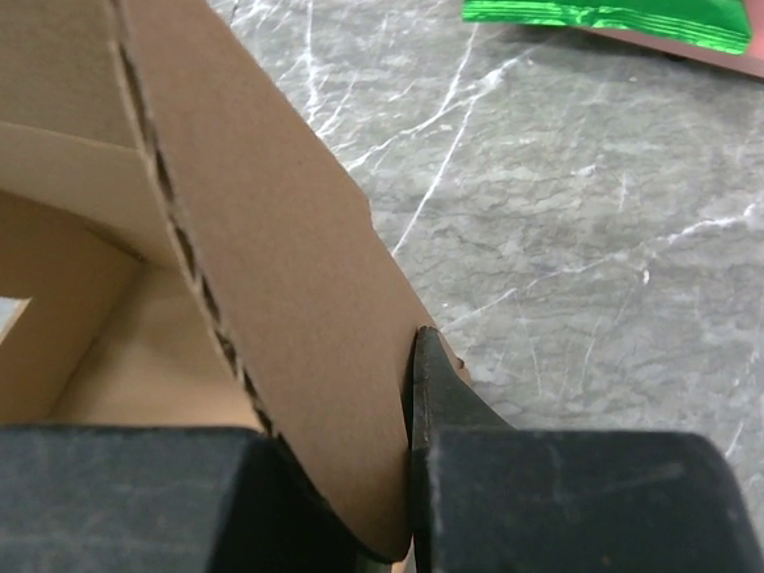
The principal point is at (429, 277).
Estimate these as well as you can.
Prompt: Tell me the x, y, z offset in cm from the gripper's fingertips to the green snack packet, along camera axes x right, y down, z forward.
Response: (15.6, -17.6, 14.5)

